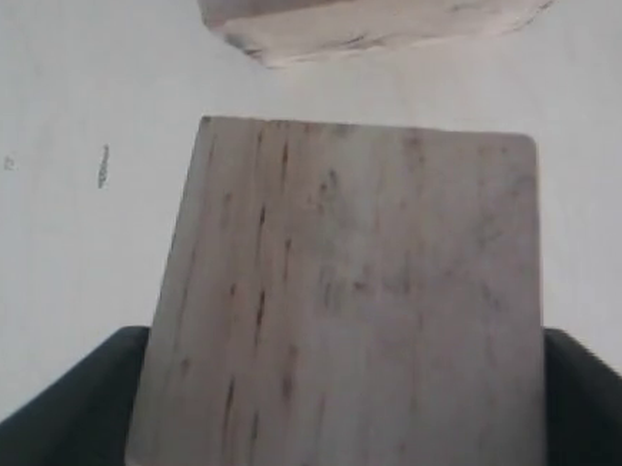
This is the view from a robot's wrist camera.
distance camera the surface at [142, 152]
23.0 centimeters
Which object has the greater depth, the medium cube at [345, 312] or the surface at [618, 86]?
The surface at [618, 86]
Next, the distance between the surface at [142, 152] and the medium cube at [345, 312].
15.0 centimeters
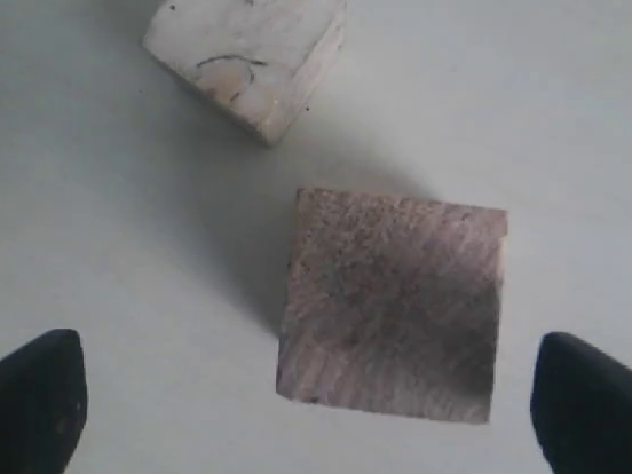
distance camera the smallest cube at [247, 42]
14.3 centimeters
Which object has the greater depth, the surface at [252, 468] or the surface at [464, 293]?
The surface at [252, 468]
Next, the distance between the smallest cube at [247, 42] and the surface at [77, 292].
9.8 centimeters
